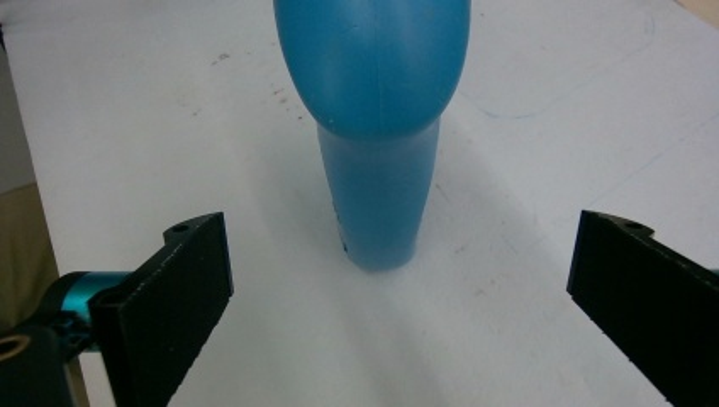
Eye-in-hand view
From where this photo was taken, how far away is the blue bottle at 379,109? A rough figure will do.
=> Depth: 4 inches.
What's the depth to pixel 300,114? A rough figure will do.
=> About 11 inches.
Depth estimate for pixel 489,307, please. A rough figure will do.
=> About 8 inches.
Which is the closer of the two, pixel 524,66 or pixel 292,44?
=> Pixel 292,44, by the look of it.
